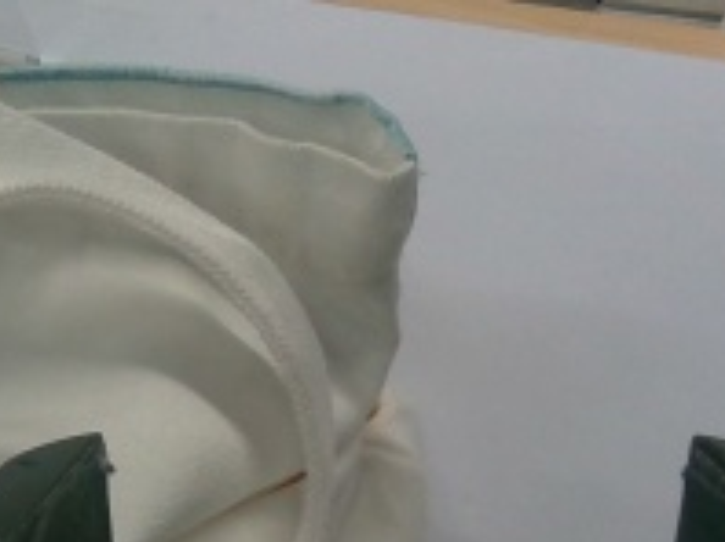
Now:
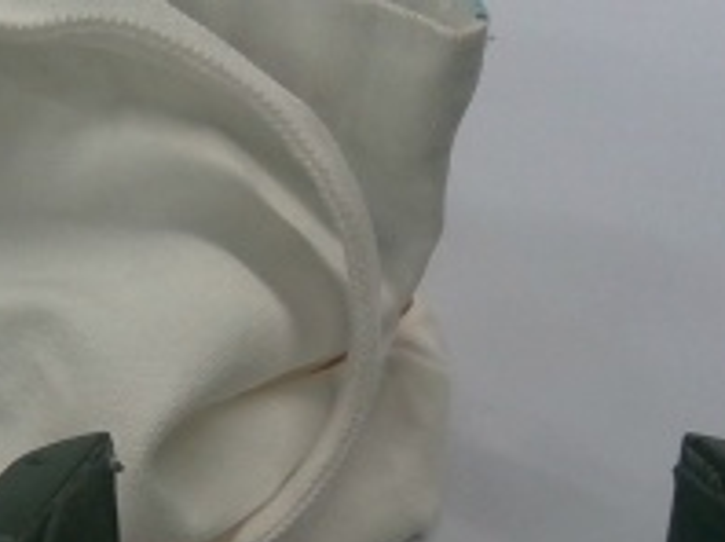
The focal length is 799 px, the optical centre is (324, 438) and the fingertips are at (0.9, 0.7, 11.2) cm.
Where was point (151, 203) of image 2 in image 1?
[115, 338]
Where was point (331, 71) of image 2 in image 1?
[275, 208]
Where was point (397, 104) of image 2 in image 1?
[339, 235]
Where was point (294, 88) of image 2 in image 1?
[240, 226]
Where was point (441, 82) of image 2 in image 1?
[377, 216]
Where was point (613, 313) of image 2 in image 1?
[586, 392]
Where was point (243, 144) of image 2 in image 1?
[202, 275]
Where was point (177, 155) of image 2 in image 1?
[139, 291]
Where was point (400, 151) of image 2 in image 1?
[347, 277]
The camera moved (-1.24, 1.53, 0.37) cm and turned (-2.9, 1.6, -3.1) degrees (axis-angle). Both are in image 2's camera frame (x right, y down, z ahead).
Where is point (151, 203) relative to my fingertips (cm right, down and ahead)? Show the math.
Match in image 1: (115, 338)
Lens distortion: small
With the camera's turn undone = (115, 338) rotated by (2.9, -1.6, 3.1) degrees = (96, 284)
Parallax in y = 284 - 203 = 81 px
Pixels from centre = 284 - 438 = -154 px
Depth = (focal length * move down - pixels from centre * move ahead) / parallax = (799 * 1.53 - (-154) * 0.37) / 81 = (1222.47 - (-56.98)) / 81 = 1279.45 / 81 = 15.8 cm
Right of the camera = (x - centre x) * depth / focal length = (151 - 324) * 15.8 / 799 = -3.4 cm
Down from the camera = (y - centre y) * depth / focal length = (203 - 438) * 15.8 / 799 = -4.6 cm
Offset = (right, down, depth) - fingertips = (-3.4, -4.6, 15.8) - (0.9, 0.7, 11.2) = (-4.3, -5.3, 4.6) cm
Would closing now pinch that exact spot? no
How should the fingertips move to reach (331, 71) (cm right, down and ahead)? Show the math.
Match in image 1: (275, 208)
Lens distortion: small
With the camera's turn undone = (275, 208) rotated by (2.9, -1.6, 3.1) degrees = (265, 160)
Parallax in y = 160 - 71 = 89 px
Pixels from centre = 160 - 438 = -278 px
Depth = (focal length * move down - pixels from centre * move ahead) / parallax = (799 * 1.53 - (-278) * 0.37) / 89 = (1222.47 - (-102.86)) / 89 = 1325.33 / 89 = 14.9 cm
Right of the camera = (x - centre x) * depth / focal length = (331 - 324) * 14.9 / 799 = 0.1 cm
Down from the camera = (y - centre y) * depth / focal length = (71 - 438) * 14.9 / 799 = -6.8 cm
Offset = (right, down, depth) - fingertips = (0.1, -6.8, 14.9) - (0.9, 0.7, 11.2) = (-0.8, -7.5, 3.7) cm
Would closing now pinch that exact spot? no
